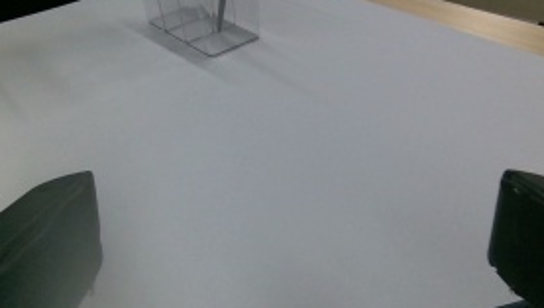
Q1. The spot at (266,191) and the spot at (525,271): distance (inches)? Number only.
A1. 7

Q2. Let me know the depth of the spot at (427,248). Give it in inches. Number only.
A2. 8

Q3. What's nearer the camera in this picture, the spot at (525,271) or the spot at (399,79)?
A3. spot at (525,271)

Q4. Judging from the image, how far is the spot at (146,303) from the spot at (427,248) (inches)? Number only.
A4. 5

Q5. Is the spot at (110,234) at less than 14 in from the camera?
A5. yes

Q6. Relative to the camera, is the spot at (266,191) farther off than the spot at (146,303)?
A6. yes

